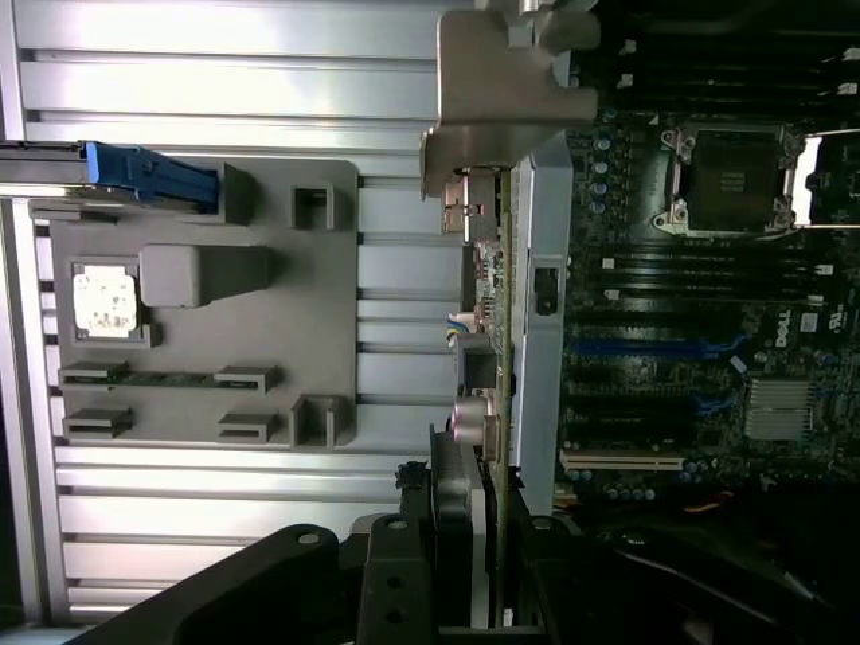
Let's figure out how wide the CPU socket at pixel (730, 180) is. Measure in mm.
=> I'd say 84 mm.
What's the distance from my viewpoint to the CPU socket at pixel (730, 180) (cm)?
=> 36 cm or so.
